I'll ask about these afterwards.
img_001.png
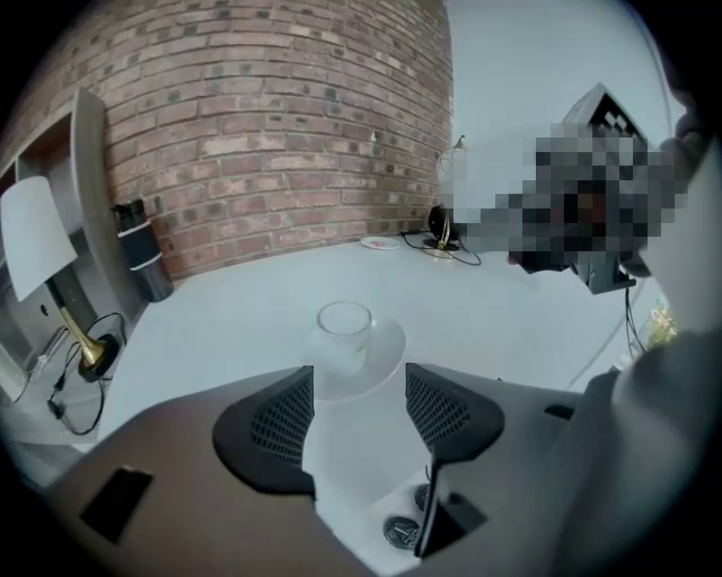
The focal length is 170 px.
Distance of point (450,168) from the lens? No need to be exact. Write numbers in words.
three hundred ninety-five millimetres

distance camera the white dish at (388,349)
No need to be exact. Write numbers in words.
two hundred forty-two millimetres

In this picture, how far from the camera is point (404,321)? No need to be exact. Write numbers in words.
two hundred ninety-five millimetres

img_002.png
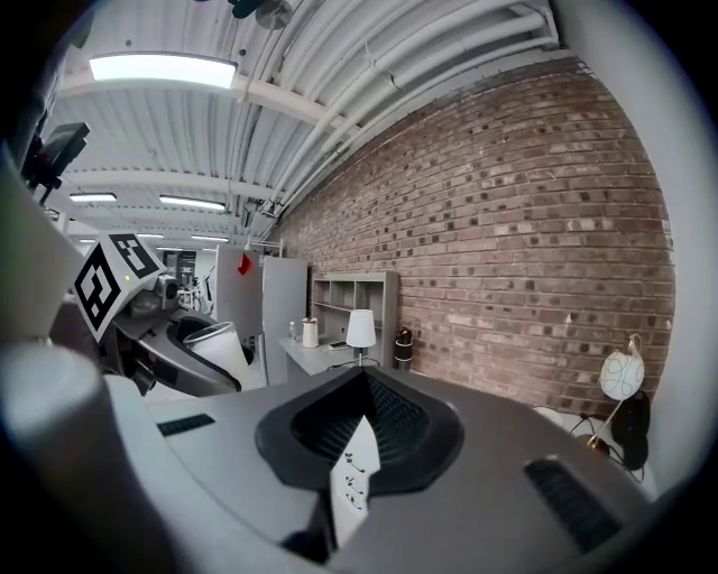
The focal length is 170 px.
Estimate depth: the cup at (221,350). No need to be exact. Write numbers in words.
one hundred eighteen millimetres

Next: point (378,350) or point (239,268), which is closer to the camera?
point (378,350)

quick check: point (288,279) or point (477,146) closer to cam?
point (477,146)

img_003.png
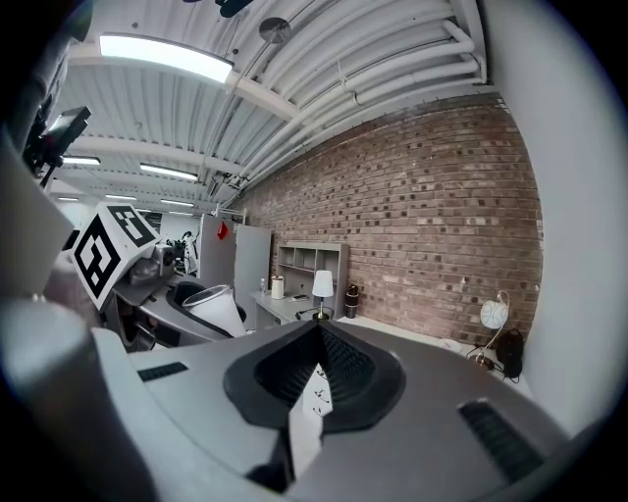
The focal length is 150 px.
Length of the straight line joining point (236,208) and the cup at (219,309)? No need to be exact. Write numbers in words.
four thousand one hundred sixteen millimetres

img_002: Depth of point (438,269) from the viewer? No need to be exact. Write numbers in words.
eight hundred thirty-four millimetres

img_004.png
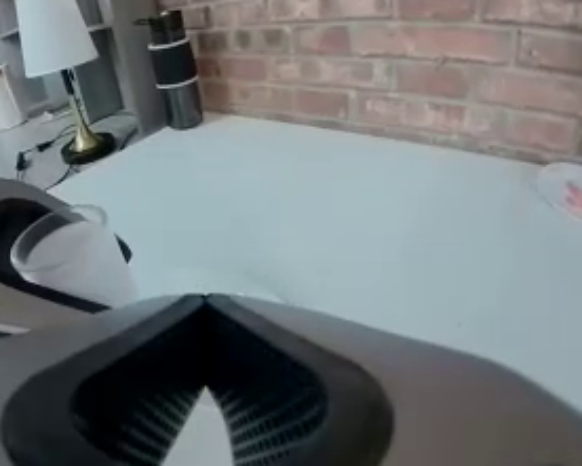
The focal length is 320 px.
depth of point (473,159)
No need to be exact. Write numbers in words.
four hundred eighty-eight millimetres

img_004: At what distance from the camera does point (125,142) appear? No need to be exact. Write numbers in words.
six hundred thirty-eight millimetres

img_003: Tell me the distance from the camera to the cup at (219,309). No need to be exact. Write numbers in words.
one hundred twenty-three millimetres

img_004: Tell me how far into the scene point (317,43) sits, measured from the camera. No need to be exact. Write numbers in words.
four hundred ninety-four millimetres

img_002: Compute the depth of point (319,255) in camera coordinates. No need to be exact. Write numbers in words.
one thousand eight hundred twelve millimetres

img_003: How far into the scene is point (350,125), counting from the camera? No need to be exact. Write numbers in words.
one thousand two hundred twenty-six millimetres

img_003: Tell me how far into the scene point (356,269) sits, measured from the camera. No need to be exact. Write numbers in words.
one thousand one hundred eighty-three millimetres

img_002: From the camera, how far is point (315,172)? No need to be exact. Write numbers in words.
one thousand six hundred thirty-five millimetres

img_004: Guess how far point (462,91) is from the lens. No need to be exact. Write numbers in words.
four hundred fifty millimetres

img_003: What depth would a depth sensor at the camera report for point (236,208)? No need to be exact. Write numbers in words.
three thousand five hundred twenty-eight millimetres

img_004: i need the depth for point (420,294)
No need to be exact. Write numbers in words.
three hundred twenty millimetres

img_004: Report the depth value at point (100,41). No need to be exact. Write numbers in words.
six hundred seventy-eight millimetres

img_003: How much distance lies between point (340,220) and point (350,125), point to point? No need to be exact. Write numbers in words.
one thousand nine millimetres

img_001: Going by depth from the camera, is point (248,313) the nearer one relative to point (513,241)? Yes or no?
no

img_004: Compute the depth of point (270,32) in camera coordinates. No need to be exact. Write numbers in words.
five hundred fourteen millimetres

